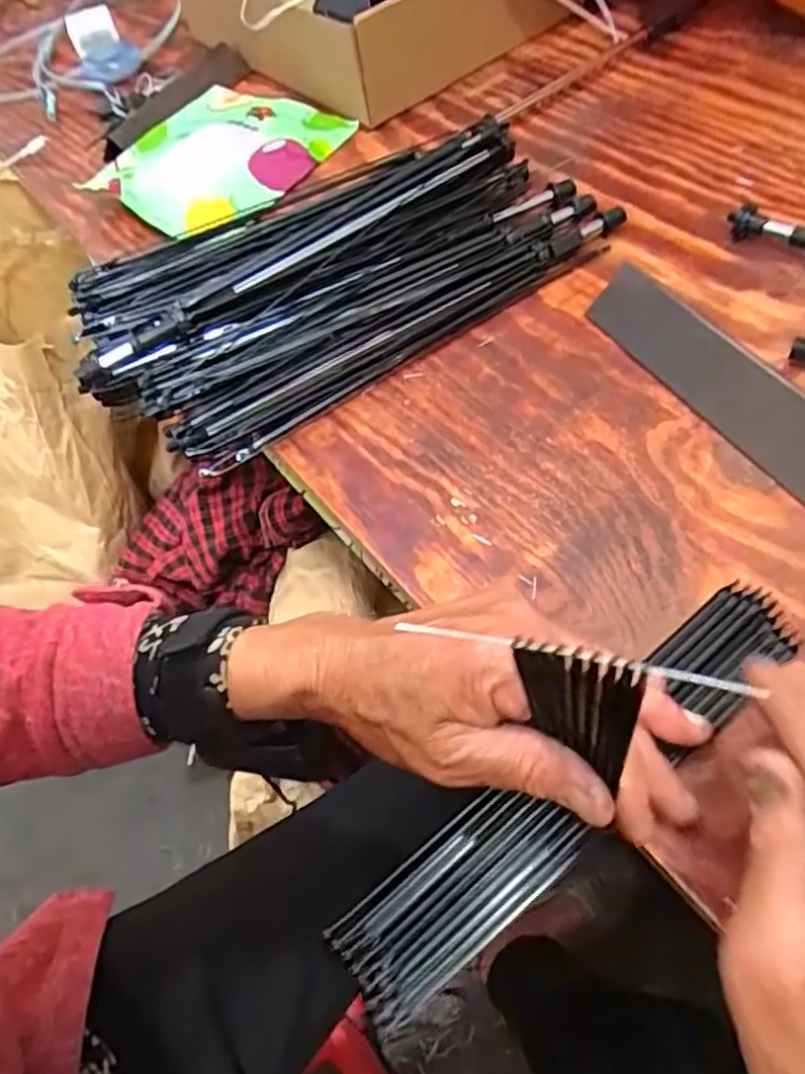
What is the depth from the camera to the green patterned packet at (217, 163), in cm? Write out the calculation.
Edge pixels: (77, 187), (357, 122)
True span across the line of sight ~ 24.7 cm
Apparent span = sqrt((357 - 77)**2 + (187 - 122)**2) = 287 px
Focal length ~ 700 px
Depth = focal length * true span / apparent span = 700 * 24.7 / 287 = 60.2 cm
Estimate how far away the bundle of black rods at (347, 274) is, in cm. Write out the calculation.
Edge pixels: (104, 404), (622, 210)
True span across the line of sight ~ 36.1 cm
Apparent span = sqrt((622 - 104)**2 + (404 - 210)**2) = 553 px
Depth = focal length * true span / apparent span = 700 * 36.1 / 553 = 45.7 cm
